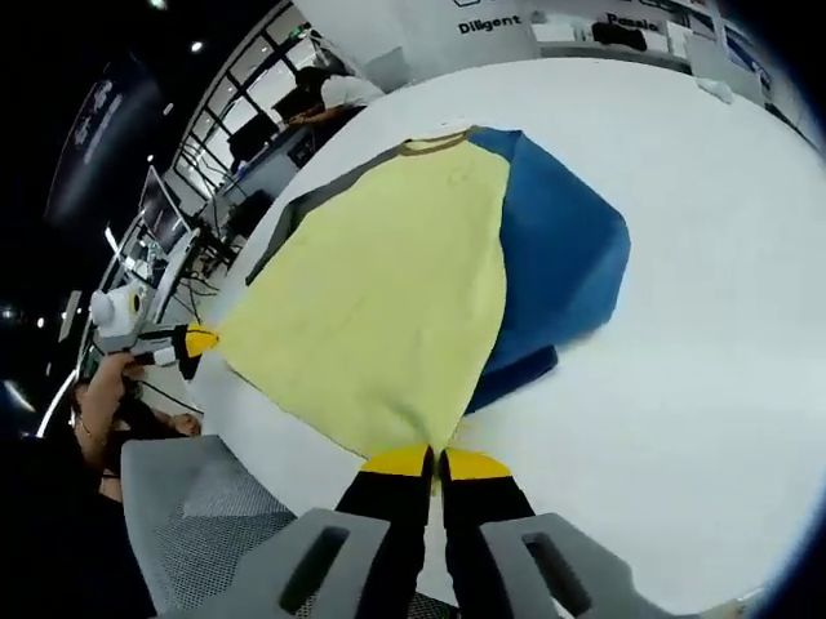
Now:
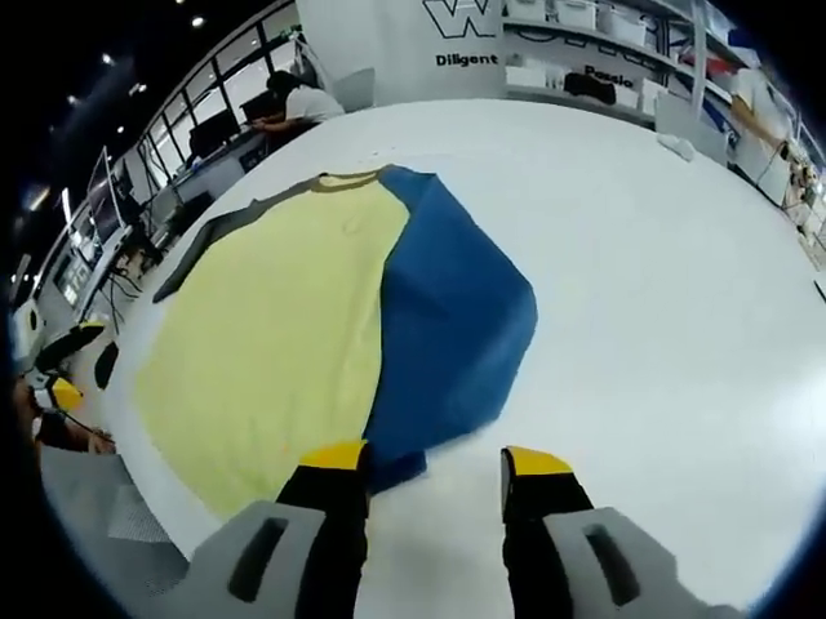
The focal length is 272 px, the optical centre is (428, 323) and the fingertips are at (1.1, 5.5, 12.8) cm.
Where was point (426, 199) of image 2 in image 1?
[520, 150]
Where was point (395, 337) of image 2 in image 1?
[519, 261]
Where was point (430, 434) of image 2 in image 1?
[559, 336]
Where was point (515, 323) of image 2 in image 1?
[614, 245]
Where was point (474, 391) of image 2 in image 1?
[587, 300]
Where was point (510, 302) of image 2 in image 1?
[607, 229]
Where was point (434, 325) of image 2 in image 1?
[552, 248]
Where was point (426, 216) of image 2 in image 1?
[524, 164]
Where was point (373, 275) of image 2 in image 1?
[490, 215]
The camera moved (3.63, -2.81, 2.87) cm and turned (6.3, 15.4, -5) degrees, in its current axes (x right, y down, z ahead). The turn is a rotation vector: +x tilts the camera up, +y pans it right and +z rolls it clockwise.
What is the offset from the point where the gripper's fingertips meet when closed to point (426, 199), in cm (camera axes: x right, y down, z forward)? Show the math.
Match in image 1: (520, 150)
Lens distortion: too large to triangulate
Estimated depth ≈ 25.2 cm
Right of the camera ≈ -0.2 cm
Down from the camera ≈ -12.4 cm
Offset = (right, down, depth) − fingertips = (-0.2, -12.4, 25.2) − (1.1, 5.5, 12.8) = (-1.3, -17.9, 12.4) cm
Is that point where the fingertips would close? no
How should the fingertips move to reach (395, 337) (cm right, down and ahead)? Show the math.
Match in image 1: (519, 261)
Lens distortion: too large to triangulate
Estimated depth ≈ 17.1 cm
Right of the camera = (x − centre x) × depth / focal length = (395 − 428) × 17.1 / 272 = -2.1 cm
Down from the camera = (y − centre y) × depth / focal length = (337 − 323) × 17.1 / 272 = 0.9 cm
Offset = (right, down, depth) − fingertips = (-2.1, 0.9, 17.1) − (1.1, 5.5, 12.8) = (-3.2, -4.6, 4.3) cm
Is that point where the fingertips would close? no
